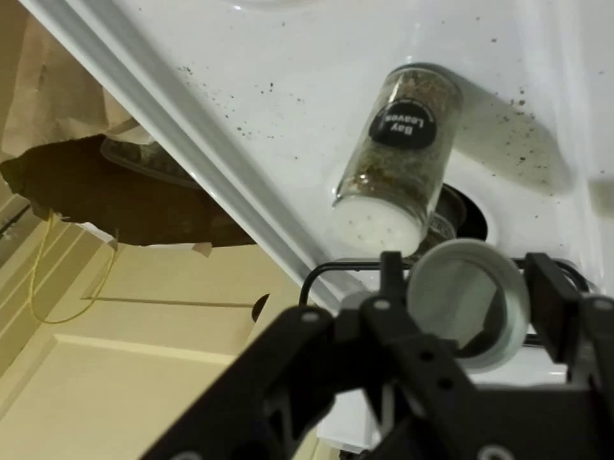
max dimension of the spice bottle at 388,189 (centimeters)	9
the spice bottle at 388,189 measured width (centimeters)	4
depth at the lid at 377,227 (centimeters)	19
